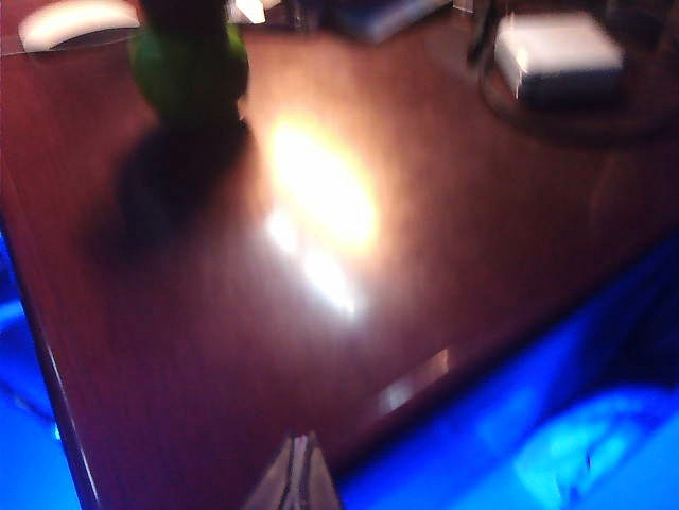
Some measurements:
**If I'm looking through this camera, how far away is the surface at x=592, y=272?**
25.7cm

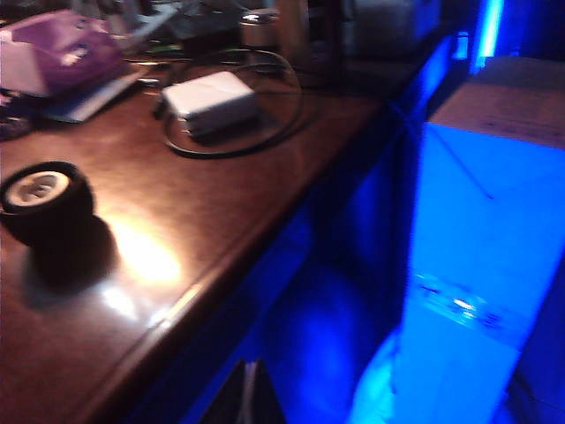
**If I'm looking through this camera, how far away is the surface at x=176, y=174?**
36.1cm

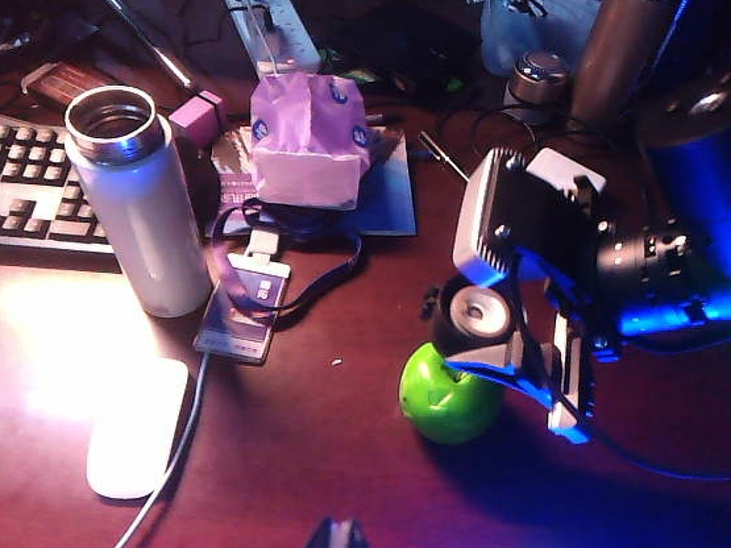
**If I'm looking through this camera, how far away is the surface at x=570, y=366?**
32.5cm

